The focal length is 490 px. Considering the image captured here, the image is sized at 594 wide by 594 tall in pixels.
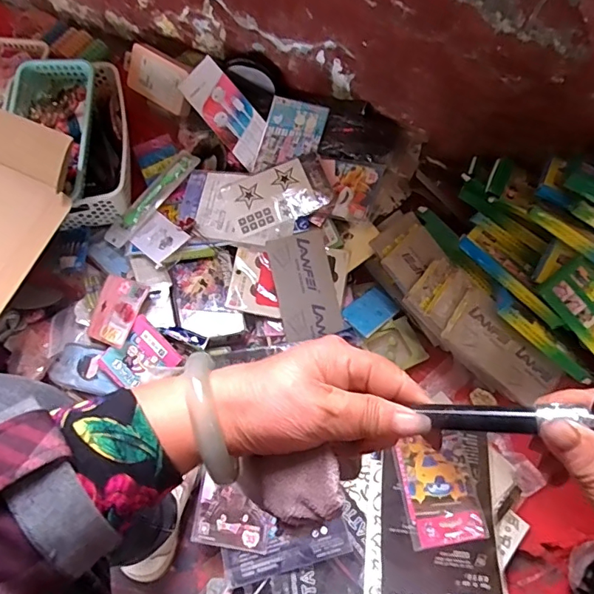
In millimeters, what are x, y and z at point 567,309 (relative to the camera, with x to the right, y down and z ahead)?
(374, 18, 683)

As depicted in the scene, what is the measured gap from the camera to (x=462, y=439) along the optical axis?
2.356ft

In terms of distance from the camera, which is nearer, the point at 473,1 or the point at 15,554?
the point at 15,554

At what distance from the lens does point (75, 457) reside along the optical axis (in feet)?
0.782

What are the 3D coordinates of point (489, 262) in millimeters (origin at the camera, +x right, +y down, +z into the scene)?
(285, -51, 729)

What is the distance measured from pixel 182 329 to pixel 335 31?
0.499 metres

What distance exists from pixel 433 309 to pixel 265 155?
36.1 cm

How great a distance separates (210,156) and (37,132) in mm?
285

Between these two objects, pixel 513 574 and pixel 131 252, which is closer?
pixel 513 574

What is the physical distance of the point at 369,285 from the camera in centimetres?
81.9

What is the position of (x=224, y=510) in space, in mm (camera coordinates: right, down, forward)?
(-95, 281, 649)

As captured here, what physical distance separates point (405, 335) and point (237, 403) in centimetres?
56.7

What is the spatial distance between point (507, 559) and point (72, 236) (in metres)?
0.818

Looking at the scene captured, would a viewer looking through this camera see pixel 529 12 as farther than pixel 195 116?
No

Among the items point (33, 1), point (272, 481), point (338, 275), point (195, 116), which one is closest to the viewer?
point (272, 481)

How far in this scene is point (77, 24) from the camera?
3.310 feet

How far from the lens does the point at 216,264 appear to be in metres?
0.794

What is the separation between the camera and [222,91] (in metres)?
0.824

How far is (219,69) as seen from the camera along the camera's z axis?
81.6 centimetres

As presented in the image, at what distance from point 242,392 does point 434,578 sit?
0.518 metres

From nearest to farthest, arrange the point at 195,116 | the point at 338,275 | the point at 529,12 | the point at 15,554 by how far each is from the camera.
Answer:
the point at 15,554, the point at 529,12, the point at 338,275, the point at 195,116

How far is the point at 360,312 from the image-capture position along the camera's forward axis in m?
0.781

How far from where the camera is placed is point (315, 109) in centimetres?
77.5
